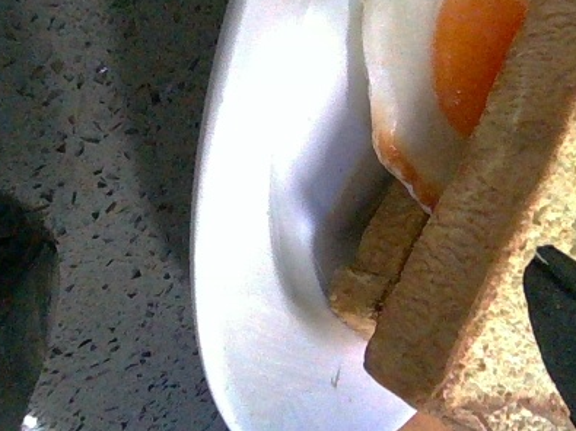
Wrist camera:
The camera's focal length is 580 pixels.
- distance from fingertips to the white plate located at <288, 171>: 38 mm.
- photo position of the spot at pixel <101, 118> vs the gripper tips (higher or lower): Higher.
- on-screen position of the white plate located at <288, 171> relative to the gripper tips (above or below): Above.
